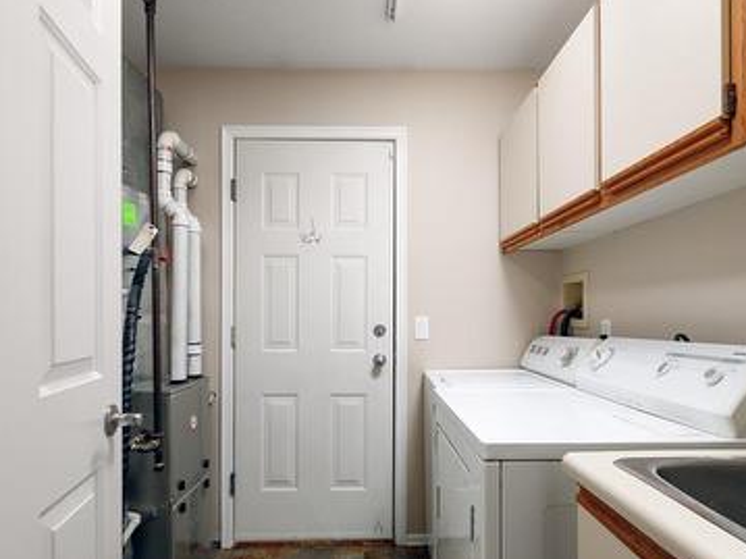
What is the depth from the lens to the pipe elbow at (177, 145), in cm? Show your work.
Edge pixels: (163, 131), (195, 164)
Actual size across the line of sight ≈ 22.2 cm
Size in pixels = sqrt((195 - 163)^2 + (164 - 131)^2) = 46 px
Focal length ≈ 480 px
Depth = focal length * actual size / size in pixels = 480 * 22.2 / 46 = 231.7 cm
